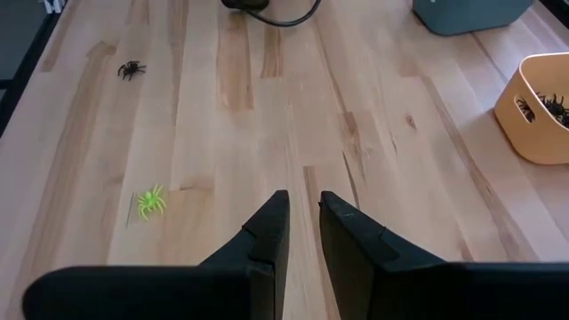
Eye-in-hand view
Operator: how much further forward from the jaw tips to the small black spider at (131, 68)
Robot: 28.5 cm or so.
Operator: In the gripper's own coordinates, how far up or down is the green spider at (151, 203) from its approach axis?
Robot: It's 7.8 cm down.
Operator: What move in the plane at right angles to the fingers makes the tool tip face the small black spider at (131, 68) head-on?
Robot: Just 20.2 cm left and 3.5 cm up.
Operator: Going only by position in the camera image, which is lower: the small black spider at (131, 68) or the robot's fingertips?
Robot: In the camera image, the robot's fingertips appear lower than the small black spider at (131, 68).
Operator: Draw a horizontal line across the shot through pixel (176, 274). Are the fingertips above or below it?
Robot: In the shot, the fingertips are above pixel (176, 274).
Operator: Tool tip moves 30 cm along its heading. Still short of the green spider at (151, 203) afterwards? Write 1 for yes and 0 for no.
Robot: 0
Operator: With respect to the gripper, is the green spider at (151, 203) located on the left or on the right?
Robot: Left, as far as I can tell.
